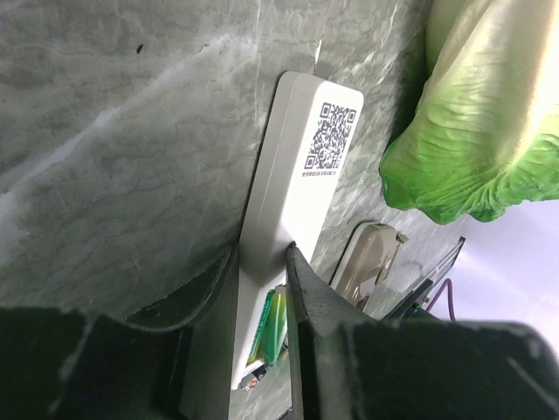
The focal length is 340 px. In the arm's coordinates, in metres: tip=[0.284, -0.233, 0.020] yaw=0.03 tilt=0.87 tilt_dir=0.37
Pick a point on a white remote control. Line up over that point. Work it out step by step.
White remote control: at (298, 174)
Going straight down, the gripper lands at: (264, 252)
Offset right in the image ≈ 0.009 m
Offset up in the image ≈ 0.039 m
Image right, in the arm's axes = (cos(yaw), sin(yaw)) = (cos(0.03), sin(0.03)) = (1.000, 0.030)
Image up, in the arm's axes = (-sin(yaw), cos(yaw)) = (-0.030, 1.000)
Move = offset right × image right + offset up × image up = 0.009 × (1.000, 0.030) + 0.039 × (-0.030, 1.000) = (0.008, 0.039) m
Goal = tip + move = (0.284, -0.233) + (0.008, 0.039) = (0.292, -0.194) m
Distance to move = √(0.008² + 0.039²) = 0.040 m
Lined up to begin with (within 0.02 m)? 0.040 ≥ 0.02, so no
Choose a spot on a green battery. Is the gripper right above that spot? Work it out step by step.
Green battery: at (272, 328)
Going straight down, the gripper lands at: (264, 252)
Offset right in the image ≈ -0.003 m
Offset up in the image ≈ -0.044 m
Image right, in the arm's axes = (cos(yaw), sin(yaw)) = (cos(0.03), sin(0.03)) = (1.000, 0.030)
Image up, in the arm's axes = (-sin(yaw), cos(yaw)) = (-0.030, 1.000)
Move = offset right × image right + offset up × image up = -0.003 × (1.000, 0.030) + (-0.044) × (-0.030, 1.000) = (-0.002, -0.044) m
Goal = tip + move = (0.284, -0.233) + (-0.002, -0.044) = (0.282, -0.277) m
Distance to move = √((-0.002)² + (-0.044)²) = 0.044 m
Lined up (within 0.02 m)? 0.044 ≥ 0.02, so no
